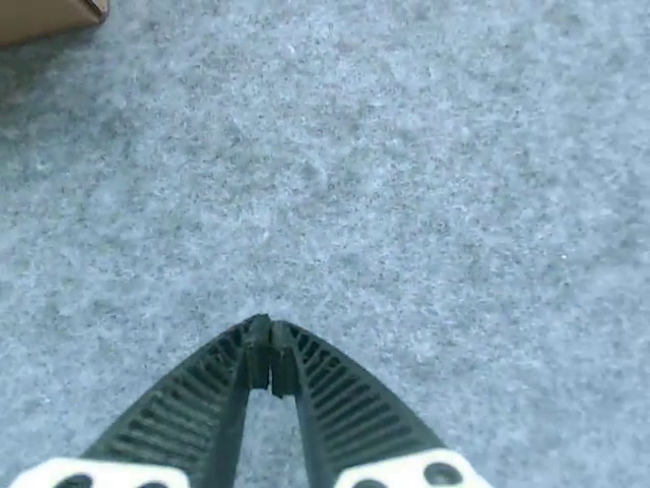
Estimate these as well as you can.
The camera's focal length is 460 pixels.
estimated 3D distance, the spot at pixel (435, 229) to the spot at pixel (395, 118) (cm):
4
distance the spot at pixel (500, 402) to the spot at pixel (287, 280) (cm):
8
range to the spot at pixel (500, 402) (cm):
15
